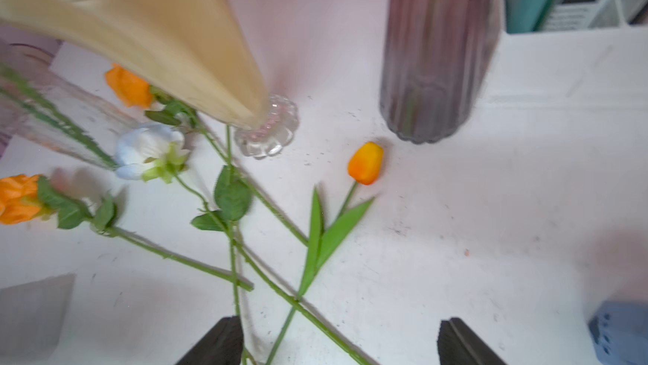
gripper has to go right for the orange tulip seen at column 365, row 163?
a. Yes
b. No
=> a
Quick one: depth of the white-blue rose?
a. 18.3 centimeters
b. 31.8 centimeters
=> b
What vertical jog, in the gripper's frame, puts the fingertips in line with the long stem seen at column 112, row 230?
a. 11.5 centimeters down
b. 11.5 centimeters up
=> a
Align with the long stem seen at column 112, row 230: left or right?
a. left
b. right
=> a
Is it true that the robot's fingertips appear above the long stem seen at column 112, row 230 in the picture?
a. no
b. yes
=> a
